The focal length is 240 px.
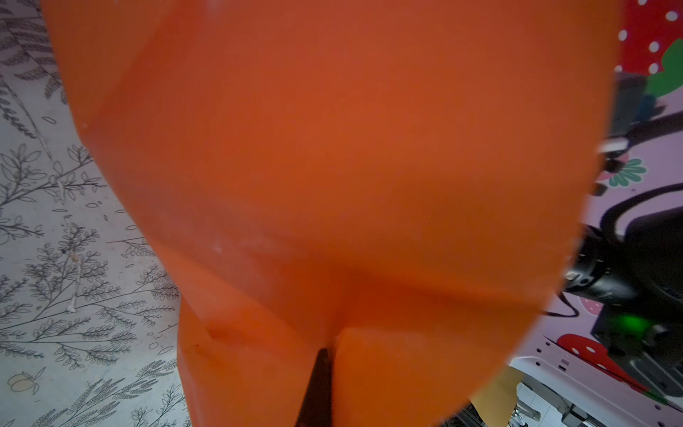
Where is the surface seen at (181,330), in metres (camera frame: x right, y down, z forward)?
(-0.124, 0.082, 0.198)

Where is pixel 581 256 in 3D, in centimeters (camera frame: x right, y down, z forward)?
(18.9, 2.3, 18.0)

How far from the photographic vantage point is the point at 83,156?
0.142 meters

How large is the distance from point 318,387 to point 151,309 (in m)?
0.183

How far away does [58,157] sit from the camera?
0.135m

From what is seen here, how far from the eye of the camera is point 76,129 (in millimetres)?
137

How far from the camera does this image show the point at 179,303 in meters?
0.202

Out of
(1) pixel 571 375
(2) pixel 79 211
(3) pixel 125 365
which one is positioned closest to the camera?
(2) pixel 79 211

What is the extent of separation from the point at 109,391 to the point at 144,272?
3.88 inches

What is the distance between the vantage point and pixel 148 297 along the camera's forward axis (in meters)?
0.186

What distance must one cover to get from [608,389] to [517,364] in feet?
0.312

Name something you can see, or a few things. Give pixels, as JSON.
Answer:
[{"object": "paper", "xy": [333, 166]}]

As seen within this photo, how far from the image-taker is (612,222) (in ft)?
0.619

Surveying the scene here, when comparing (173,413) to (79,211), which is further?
(173,413)

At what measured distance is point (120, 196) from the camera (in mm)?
156

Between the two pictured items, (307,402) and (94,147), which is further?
(94,147)

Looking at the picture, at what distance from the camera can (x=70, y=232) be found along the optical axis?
148 millimetres

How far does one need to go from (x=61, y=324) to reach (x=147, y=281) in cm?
5.1
